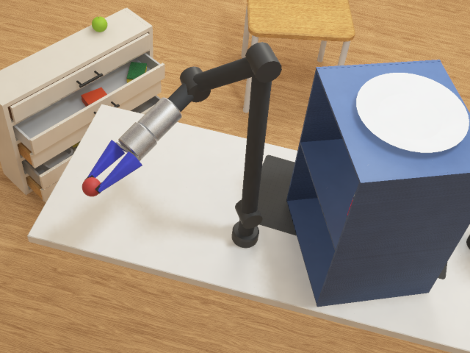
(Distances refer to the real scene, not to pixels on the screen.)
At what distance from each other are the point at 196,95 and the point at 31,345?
4.094 feet

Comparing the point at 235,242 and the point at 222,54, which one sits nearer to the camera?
the point at 235,242

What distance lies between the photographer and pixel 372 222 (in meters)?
1.351

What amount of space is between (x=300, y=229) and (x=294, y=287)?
0.177 meters

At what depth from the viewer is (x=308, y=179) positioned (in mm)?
1739

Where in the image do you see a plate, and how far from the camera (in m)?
(412, 112), 1.366 m

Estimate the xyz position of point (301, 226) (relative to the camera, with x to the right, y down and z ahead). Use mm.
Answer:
(176, 131, 1744)

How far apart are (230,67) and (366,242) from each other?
470 millimetres

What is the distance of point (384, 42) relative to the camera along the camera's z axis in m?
3.422

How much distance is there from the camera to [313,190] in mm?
1782

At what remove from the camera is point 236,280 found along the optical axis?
163.0cm

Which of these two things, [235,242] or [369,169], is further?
[235,242]

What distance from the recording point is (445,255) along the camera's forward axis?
151.5 cm

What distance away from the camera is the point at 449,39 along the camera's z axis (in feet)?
11.425

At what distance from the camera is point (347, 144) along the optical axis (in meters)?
1.299

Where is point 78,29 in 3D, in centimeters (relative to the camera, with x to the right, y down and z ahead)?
(-77.9, -73.2, 329.4)

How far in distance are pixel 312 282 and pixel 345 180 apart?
276mm

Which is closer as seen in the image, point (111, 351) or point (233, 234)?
point (233, 234)
